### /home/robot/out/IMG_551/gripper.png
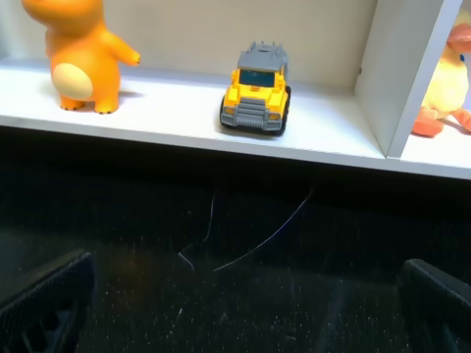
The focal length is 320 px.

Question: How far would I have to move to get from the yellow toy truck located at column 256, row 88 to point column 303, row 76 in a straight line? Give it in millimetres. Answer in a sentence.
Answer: The distance separating the yellow toy truck located at column 256, row 88 and point column 303, row 76 is roughly 189 millimeters.

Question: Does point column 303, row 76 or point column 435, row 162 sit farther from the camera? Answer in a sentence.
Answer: For point column 303, row 76 versus point column 435, row 162, the deeper object is point column 303, row 76.

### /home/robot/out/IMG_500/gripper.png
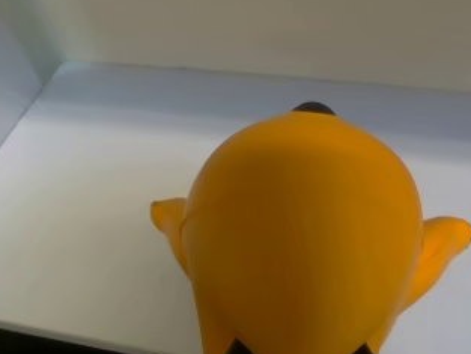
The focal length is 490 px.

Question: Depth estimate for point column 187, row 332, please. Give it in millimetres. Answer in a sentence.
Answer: Seen from the camera, point column 187, row 332 lies at a depth of 226 millimeters.

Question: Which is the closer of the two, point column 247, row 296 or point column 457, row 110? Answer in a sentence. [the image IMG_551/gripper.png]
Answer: For point column 247, row 296 versus point column 457, row 110, closer to the camera is point column 247, row 296.

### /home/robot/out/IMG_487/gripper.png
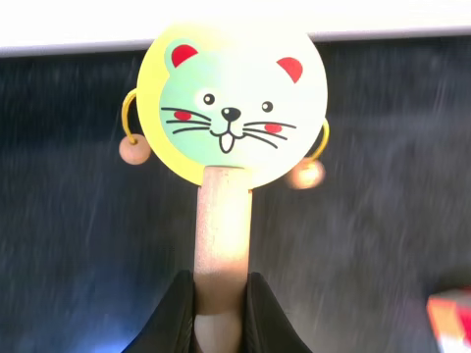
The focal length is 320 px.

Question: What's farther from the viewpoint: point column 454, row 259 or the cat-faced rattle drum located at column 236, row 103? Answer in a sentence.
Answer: Of point column 454, row 259 and the cat-faced rattle drum located at column 236, row 103, the camera is farther from point column 454, row 259.

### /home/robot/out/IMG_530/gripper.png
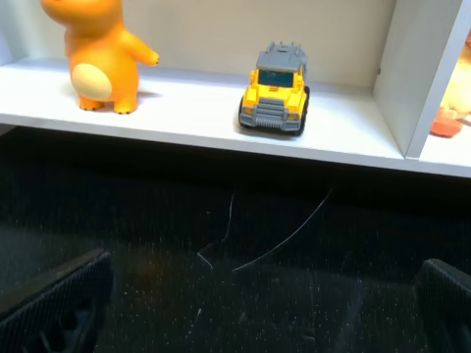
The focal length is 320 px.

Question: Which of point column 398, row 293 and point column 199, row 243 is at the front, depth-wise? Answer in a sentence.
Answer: When point column 398, row 293 and point column 199, row 243 are compared by distance to the camera, the closer is point column 398, row 293.

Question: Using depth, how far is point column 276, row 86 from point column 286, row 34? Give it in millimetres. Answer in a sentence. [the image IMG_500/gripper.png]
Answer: A straight line from point column 276, row 86 to point column 286, row 34 would be 37 millimeters long.

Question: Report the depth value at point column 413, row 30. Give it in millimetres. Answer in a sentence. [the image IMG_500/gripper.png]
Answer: Point column 413, row 30 lies at roughly 281 millimeters from the camera.

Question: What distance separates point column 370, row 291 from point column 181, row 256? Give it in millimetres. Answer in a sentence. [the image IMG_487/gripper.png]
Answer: A string stretched from point column 370, row 291 to point column 181, row 256 would measure 146 millimeters.

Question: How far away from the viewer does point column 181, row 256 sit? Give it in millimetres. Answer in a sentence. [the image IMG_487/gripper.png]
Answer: Along the camera's viewing axis, point column 181, row 256 is 225 millimeters out.

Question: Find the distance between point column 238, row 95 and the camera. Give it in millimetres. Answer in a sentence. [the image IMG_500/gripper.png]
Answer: Point column 238, row 95 appears at a camera distance of 329 millimeters.

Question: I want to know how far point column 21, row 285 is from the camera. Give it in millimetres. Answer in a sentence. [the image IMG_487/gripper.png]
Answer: The range from the camera to point column 21, row 285 is 199 millimeters.

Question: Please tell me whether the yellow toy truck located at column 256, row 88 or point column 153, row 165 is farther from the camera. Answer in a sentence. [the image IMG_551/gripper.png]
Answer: Looking at the yellow toy truck located at column 256, row 88 and point column 153, row 165, the one further back is point column 153, row 165.

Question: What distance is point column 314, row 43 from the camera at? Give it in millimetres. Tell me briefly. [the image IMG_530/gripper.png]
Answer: Point column 314, row 43 is at a depth of 417 millimeters.

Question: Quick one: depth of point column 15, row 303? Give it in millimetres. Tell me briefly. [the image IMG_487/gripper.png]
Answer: Point column 15, row 303 sits 195 millimeters from the camera.

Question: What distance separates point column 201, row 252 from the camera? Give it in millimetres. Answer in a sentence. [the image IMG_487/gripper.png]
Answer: The camera's distance to point column 201, row 252 comes out to 80 millimeters.

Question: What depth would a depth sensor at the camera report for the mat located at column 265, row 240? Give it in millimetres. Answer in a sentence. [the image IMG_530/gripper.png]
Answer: The estimated depth of the mat located at column 265, row 240 from the camera is 317 millimeters.

